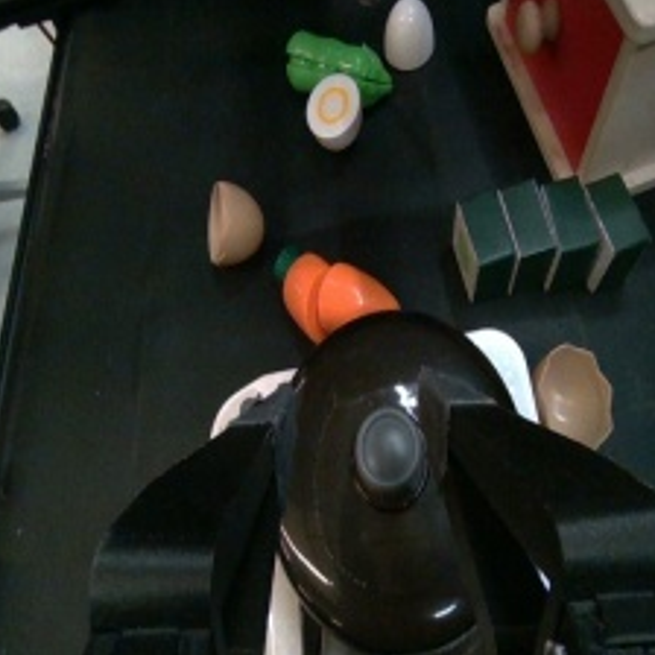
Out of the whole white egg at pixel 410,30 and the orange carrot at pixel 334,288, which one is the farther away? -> the whole white egg
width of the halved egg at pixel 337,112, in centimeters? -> 3.9 cm
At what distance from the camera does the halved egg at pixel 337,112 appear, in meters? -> 0.326 m
